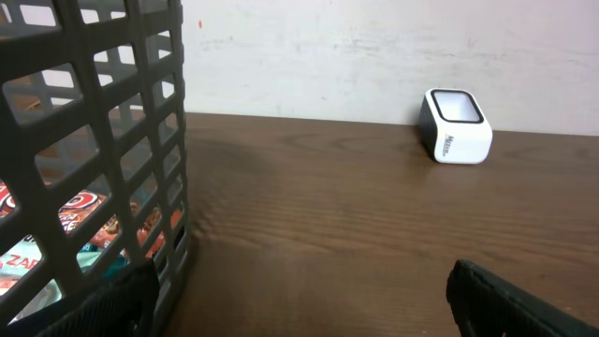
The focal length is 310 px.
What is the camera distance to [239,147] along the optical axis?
47.9 cm

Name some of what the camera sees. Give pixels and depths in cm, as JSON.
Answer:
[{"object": "scanner", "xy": [457, 126], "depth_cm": 45.0}]

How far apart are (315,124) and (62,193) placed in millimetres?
469

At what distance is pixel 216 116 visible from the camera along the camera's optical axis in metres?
0.564

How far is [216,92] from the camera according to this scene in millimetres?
561

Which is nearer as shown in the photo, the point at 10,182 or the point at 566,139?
the point at 10,182

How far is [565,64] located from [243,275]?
653 mm

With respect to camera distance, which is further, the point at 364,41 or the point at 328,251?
the point at 364,41

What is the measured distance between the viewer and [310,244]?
0.321 m

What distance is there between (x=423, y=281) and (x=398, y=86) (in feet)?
1.247

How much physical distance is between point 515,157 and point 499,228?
0.206 m

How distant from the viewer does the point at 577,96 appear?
1.880 ft

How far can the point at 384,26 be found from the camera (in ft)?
1.647

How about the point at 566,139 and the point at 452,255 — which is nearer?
the point at 452,255

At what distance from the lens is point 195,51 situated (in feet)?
1.701

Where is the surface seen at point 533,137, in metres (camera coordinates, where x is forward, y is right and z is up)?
(0.564, 0.436, 0.060)

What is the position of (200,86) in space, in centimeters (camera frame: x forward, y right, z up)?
(55.4, -18.5, 15.1)

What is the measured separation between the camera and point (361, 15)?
493 millimetres
